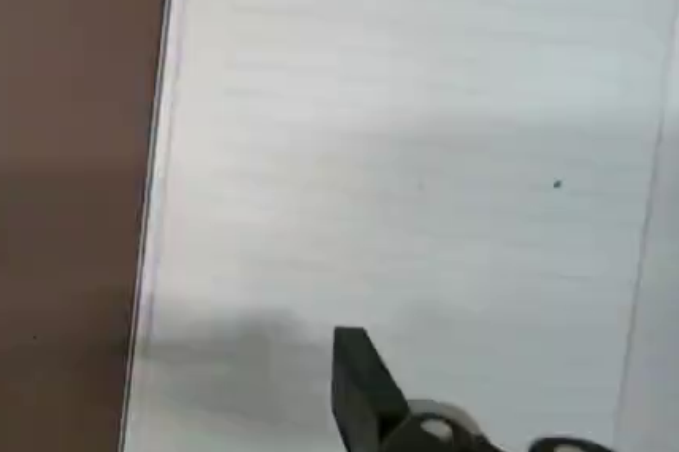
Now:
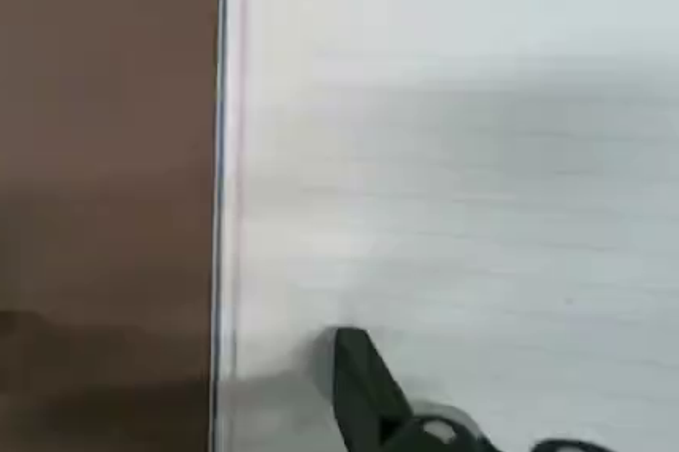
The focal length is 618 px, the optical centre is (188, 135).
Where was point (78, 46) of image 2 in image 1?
out of view
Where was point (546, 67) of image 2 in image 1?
[418, 3]
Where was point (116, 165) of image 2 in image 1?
[80, 57]
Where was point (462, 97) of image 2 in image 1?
[352, 21]
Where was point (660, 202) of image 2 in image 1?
[495, 114]
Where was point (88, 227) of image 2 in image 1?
[53, 105]
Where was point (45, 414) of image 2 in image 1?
[7, 254]
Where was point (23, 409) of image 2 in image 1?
out of view
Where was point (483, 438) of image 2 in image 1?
on the gripper
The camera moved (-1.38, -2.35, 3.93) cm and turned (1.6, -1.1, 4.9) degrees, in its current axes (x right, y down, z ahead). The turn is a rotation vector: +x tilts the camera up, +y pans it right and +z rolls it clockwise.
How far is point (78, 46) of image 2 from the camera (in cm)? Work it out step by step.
Same point in image 1: out of view, so can't triangulate
Depth ≈ 15.3 cm
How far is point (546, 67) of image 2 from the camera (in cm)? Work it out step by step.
Same point in image 1: (418, 3)
Lens distortion: small
With the camera's turn undone = (418, 3) rotated by (-1.6, 1.1, -4.9) degrees = (419, 0)
Parallax in x = 419 − 546 = -127 px
Pixels from centre = 419 − 188 = 231 px
Depth = (focal length × move right − pixels from centre × move ahead) ÷ parallax = (618 × (-1.38) − 231 × 3.93) ÷ (-127) = (-852.84 − 907.83) ÷ (-127) = -1760.67 ÷ (-127) = 13.9 cm
